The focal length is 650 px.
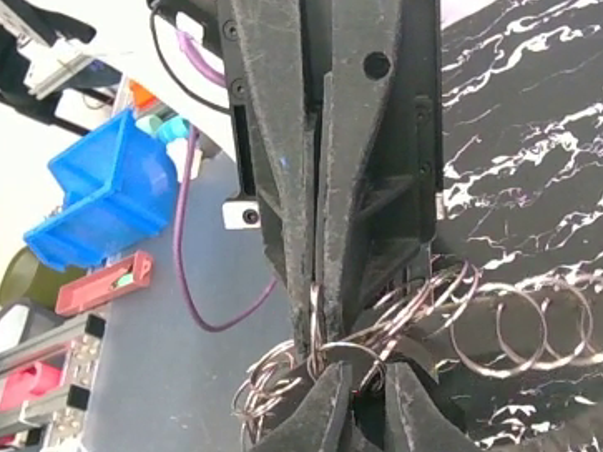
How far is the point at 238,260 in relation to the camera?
2.728 ft

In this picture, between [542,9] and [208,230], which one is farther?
[208,230]

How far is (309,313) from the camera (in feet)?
0.524

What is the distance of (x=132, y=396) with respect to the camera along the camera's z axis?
840 mm

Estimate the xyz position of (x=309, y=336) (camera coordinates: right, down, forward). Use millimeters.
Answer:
(2, 27, 158)

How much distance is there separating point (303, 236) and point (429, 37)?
90 millimetres

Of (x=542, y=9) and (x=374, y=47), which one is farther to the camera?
(x=542, y=9)

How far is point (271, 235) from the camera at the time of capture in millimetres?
226

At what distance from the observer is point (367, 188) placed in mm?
208

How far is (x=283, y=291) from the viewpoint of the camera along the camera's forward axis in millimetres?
745

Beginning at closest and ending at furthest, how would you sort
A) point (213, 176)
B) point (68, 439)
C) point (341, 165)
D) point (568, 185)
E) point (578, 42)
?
point (341, 165)
point (568, 185)
point (578, 42)
point (68, 439)
point (213, 176)

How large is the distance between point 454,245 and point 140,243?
557 millimetres

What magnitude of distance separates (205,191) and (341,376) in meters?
0.853

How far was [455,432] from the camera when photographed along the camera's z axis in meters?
0.095

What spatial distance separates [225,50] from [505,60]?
0.544 m

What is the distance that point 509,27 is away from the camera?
28.14 inches

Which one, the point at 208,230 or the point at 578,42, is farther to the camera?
the point at 208,230

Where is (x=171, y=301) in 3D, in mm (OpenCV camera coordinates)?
(-170, 102, 885)

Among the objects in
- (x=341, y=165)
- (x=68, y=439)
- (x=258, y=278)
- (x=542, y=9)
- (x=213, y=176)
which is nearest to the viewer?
(x=341, y=165)

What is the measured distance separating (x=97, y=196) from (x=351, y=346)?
0.818 meters

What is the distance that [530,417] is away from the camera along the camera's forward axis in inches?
18.71

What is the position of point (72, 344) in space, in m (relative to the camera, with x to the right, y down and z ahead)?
(-0.331, 0.174, 0.975)

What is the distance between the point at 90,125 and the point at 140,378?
1.319m
